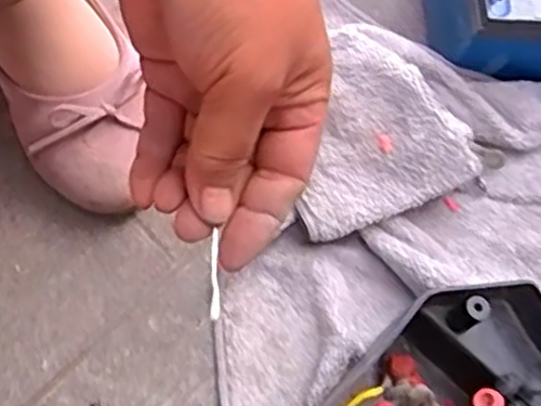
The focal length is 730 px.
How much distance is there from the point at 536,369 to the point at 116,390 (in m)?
0.237

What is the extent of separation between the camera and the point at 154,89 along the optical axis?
300 mm

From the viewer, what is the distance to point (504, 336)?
1.455 ft

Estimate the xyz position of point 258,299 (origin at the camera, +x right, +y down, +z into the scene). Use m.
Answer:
(-0.010, 0.058, 0.473)

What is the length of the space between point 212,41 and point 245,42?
0.011 m

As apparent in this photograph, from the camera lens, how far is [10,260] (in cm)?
45.9

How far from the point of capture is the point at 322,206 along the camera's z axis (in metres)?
0.466

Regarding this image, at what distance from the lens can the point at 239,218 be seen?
0.289m

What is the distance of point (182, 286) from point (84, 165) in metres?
0.098

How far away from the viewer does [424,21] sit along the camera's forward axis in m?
0.562

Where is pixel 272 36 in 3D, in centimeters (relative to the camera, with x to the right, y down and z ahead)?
(0.0, -5.6, 24.2)

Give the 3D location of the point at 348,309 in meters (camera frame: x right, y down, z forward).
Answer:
(0.046, 0.063, 0.469)

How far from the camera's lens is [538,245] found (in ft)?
1.640

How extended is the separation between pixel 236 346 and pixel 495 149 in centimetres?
21.3

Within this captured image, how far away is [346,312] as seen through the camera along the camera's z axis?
46.4cm

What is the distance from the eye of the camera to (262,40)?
24.0 cm
